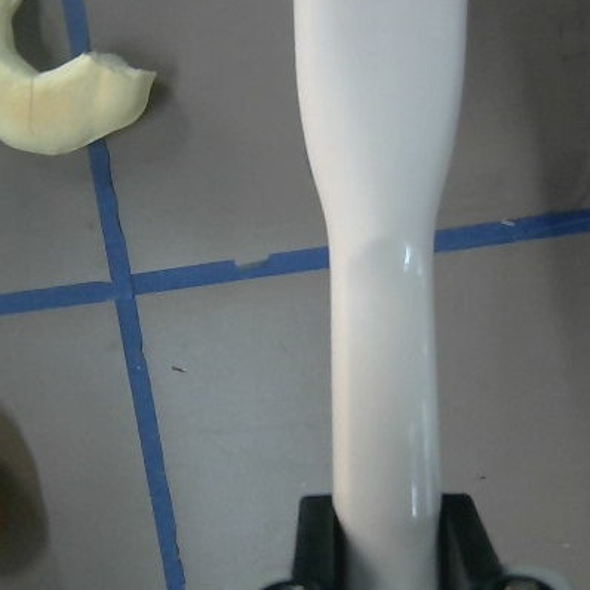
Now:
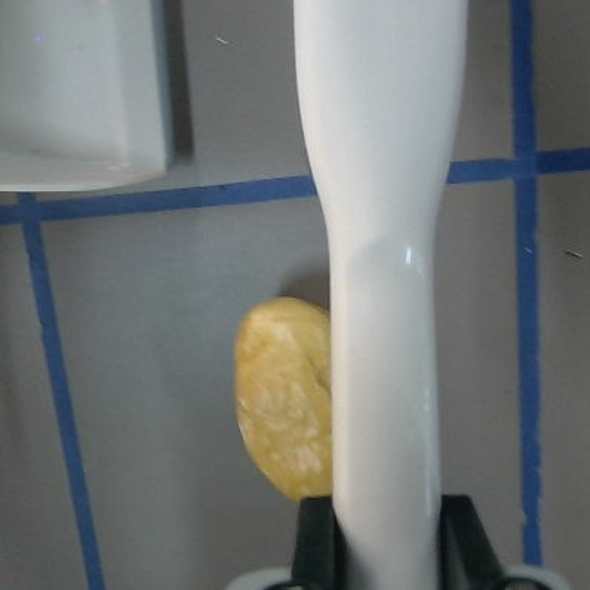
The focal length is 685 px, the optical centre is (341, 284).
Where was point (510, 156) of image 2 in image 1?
[110, 280]
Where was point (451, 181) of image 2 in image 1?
[61, 306]
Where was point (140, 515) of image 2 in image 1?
out of view
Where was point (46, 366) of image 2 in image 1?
out of view
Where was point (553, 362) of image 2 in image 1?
[180, 476]
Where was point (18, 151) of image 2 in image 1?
out of view
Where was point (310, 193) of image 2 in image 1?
out of view
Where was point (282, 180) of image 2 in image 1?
out of view
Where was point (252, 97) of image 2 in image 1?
out of view
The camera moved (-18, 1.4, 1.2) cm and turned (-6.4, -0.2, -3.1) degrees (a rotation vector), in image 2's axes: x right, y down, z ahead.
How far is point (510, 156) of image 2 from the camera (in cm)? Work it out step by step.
In image 1: (110, 280)
Lens distortion: small
Corrected for the turn = (110, 280) rotated by (6.4, 0.2, 3.1) degrees = (113, 191)
Parallax in x = 113 − 510 = -397 px
Pixels from centre = 113 − 341 = -228 px
Depth = (focal length × move right − pixels from centre × move ahead) ÷ parallax = (685 × (-18) − (-228) × 1.2) ÷ (-397) = (-12330 − (-273.6)) ÷ (-397) = -12056.4 ÷ (-397) = 30.4 cm
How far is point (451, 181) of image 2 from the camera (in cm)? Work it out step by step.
In image 1: (61, 306)
Lens distortion: small
Corrected for the turn = (61, 306) rotated by (6.4, 0.2, 3.1) degrees = (64, 214)
Parallax in x = 64 − 451 = -387 px
Pixels from centre = 64 − 341 = -277 px
Depth = (focal length × move right − pixels from centre × move ahead) ÷ parallax = (685 × (-18) − (-277) × 1.2) ÷ (-387) = (-12330 − (-332.4)) ÷ (-387) = -11997.6 ÷ (-387) = 31.0 cm
